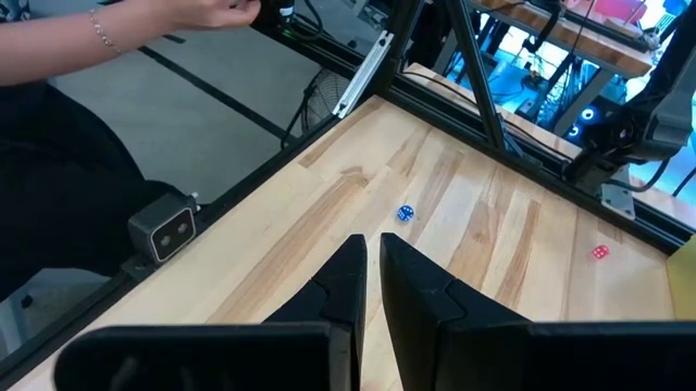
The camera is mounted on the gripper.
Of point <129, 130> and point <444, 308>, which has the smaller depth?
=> point <444, 308>
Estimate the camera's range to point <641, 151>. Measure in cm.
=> 44.7
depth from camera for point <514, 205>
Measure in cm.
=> 50.6
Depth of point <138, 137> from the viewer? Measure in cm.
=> 156.1
